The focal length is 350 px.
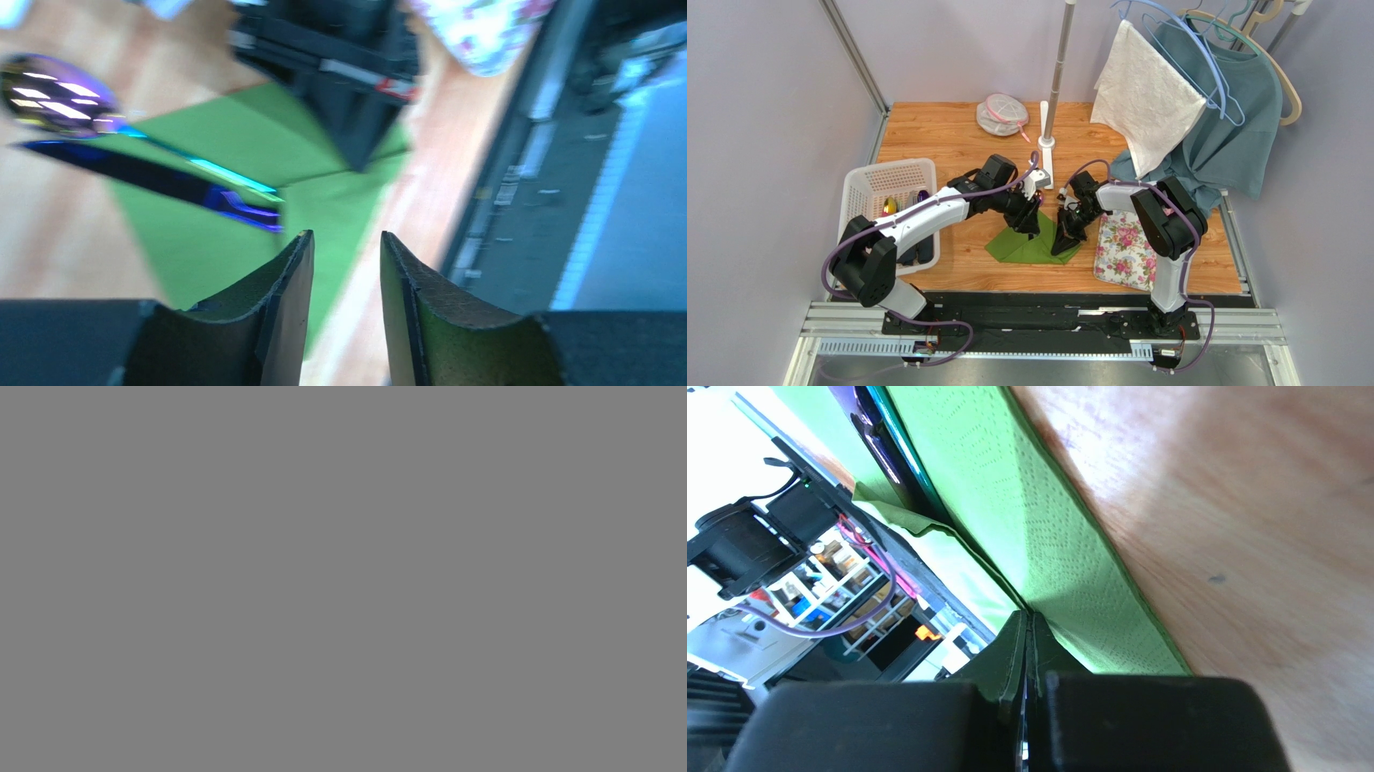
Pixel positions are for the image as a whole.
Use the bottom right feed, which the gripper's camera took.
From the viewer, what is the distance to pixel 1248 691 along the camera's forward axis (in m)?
0.034

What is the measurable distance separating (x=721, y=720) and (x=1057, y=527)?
13.129 feet

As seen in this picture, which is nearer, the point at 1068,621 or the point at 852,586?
the point at 1068,621

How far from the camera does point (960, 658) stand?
1.050m

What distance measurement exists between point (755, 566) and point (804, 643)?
78.7 cm

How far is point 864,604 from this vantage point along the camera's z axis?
4519 mm

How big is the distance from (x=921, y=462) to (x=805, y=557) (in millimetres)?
376

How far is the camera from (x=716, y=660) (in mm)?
726

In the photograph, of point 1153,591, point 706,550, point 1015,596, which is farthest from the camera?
point 706,550

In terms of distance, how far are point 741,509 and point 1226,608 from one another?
1.556 ft

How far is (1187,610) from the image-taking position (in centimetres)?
6.6

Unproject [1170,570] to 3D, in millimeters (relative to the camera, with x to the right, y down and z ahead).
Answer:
(25, -1, 60)

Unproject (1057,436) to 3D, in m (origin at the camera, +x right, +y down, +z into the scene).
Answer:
(0.005, -0.022, 0.055)

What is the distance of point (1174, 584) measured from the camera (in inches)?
2.45

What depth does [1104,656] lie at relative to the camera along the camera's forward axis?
122 millimetres

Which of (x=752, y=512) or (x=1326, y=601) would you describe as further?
(x=752, y=512)

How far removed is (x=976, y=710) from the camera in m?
0.037
